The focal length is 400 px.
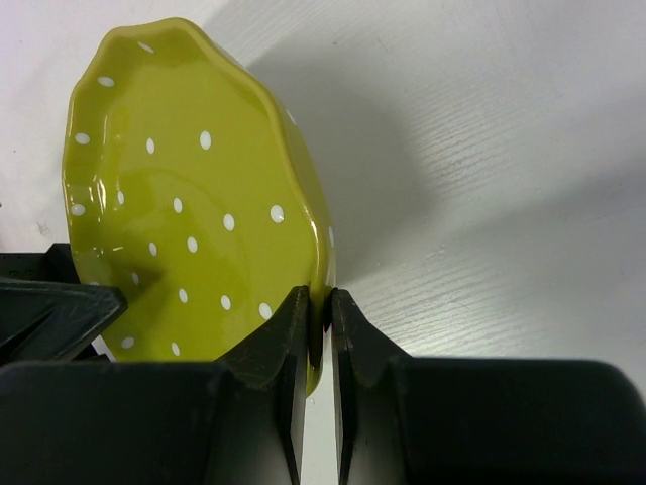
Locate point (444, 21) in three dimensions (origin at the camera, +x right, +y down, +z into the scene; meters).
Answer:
(0.063, -0.111, 0.199)

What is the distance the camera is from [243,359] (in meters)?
0.08

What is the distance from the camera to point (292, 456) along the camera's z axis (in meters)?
0.09

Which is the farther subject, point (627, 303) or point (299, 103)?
point (299, 103)

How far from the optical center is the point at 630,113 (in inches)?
6.89

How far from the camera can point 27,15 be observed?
326 mm

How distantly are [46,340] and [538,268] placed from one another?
0.838 feet

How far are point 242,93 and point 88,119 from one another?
0.10 meters

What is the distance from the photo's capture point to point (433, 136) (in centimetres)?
21.2

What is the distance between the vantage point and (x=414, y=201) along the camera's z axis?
0.22 m

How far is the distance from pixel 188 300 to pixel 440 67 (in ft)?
0.59

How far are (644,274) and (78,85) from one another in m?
0.29

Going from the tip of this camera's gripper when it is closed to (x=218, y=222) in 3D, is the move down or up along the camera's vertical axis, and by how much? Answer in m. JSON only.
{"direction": "up", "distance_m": 0.029}

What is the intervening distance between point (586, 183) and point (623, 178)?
0.046 feet

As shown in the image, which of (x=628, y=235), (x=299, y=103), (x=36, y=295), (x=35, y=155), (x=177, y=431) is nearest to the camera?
(x=177, y=431)

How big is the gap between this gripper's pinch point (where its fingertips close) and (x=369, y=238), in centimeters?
9.7

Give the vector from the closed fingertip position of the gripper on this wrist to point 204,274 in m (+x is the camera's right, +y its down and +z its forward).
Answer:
(-0.058, -0.004, 0.050)

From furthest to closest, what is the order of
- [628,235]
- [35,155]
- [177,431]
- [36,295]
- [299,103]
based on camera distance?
1. [35,155]
2. [299,103]
3. [36,295]
4. [628,235]
5. [177,431]

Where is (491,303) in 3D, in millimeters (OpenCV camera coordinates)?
(94, 34, 216)

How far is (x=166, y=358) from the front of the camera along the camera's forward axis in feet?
0.74

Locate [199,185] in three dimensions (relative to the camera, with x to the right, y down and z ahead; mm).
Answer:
(-57, -26, 188)

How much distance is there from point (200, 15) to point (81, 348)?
0.21m

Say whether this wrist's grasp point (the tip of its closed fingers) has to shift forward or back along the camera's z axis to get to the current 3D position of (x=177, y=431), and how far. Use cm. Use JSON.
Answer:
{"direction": "back", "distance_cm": 11.7}

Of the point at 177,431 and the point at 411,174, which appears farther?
the point at 411,174

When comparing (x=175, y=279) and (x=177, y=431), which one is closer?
(x=177, y=431)

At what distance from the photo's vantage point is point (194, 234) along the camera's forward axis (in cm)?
19.8

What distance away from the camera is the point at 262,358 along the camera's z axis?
81 millimetres
